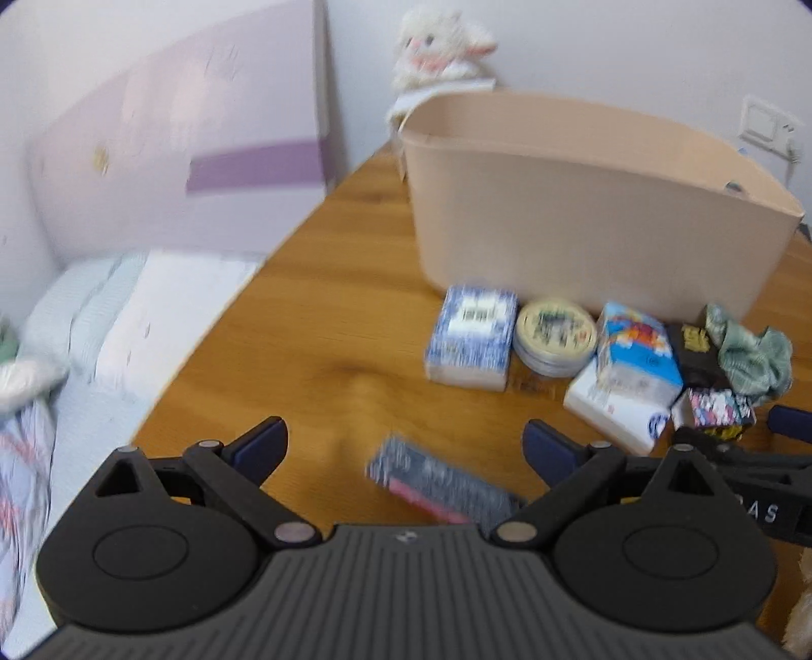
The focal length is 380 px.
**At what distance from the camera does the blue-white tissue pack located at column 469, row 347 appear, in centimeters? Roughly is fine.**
~21 centimeters

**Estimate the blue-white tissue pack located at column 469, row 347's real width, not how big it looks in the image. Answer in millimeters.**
~45 millimeters

